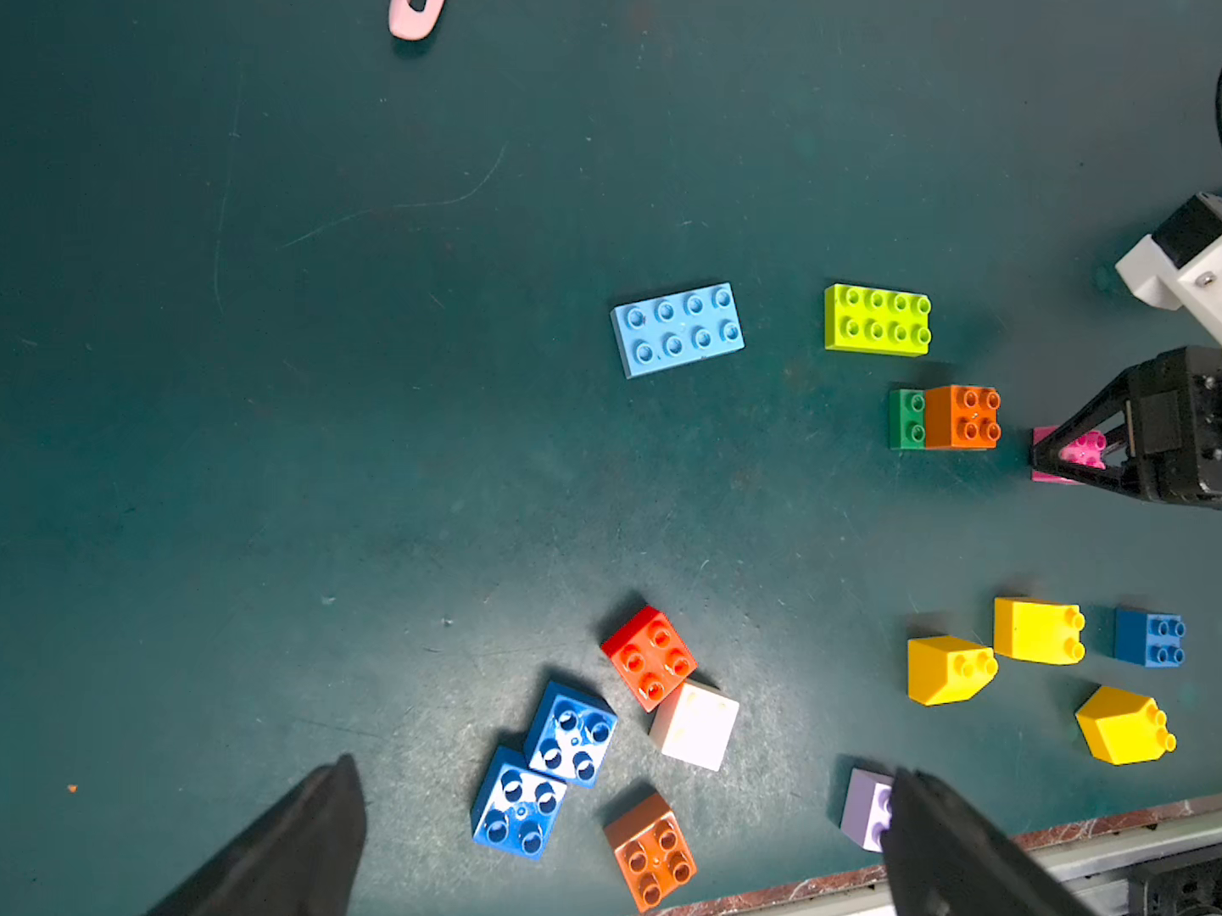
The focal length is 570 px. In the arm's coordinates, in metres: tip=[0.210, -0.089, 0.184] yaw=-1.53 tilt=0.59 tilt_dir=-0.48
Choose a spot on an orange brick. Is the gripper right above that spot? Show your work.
Orange brick: pixel (963, 416)
Going straight down, the gripper lands at: (507, 617)
Offset right in the image ≈ 0.235 m
Offset up in the image ≈ 0.090 m
Image right, in the arm's axes = (cos(yaw), sin(yaw)) = (cos(-1.53), sin(-1.53)) = (0.041, -0.999)
Image up, in the arm's axes = (-sin(yaw), cos(yaw)) = (0.999, 0.041)
Move = offset right × image right + offset up × image up = 0.235 × (0.041, -0.999) + 0.090 × (0.999, 0.041) = (0.100, -0.231) m
New position = tip + move = (0.210, -0.089) + (0.100, -0.231) = (0.310, -0.320) m
Length of the move = √(0.100² + (-0.231)²) = 0.252 m
Lined up (within 0.02 m)? 0.252 ≥ 0.02, so no
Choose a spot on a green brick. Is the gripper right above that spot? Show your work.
Green brick: pixel (906, 419)
Going straight down, the gripper lands at: (507, 617)
Offset right in the image ≈ 0.216 m
Offset up in the image ≈ 0.091 m
Image right, in the arm's axes = (cos(yaw), sin(yaw)) = (cos(-1.53), sin(-1.53)) = (0.041, -0.999)
Image up, in the arm's axes = (-sin(yaw), cos(yaw)) = (0.999, 0.041)
Move = offset right × image right + offset up × image up = 0.216 × (0.041, -0.999) + 0.091 × (0.999, 0.041) = (0.100, -0.212) m
New position = tip + move = (0.210, -0.089) + (0.100, -0.212) = (0.310, -0.301) m
Length of the move = √(0.100² + (-0.212)²) = 0.234 m
Lined up (within 0.02 m)? 0.234 ≥ 0.02, so no
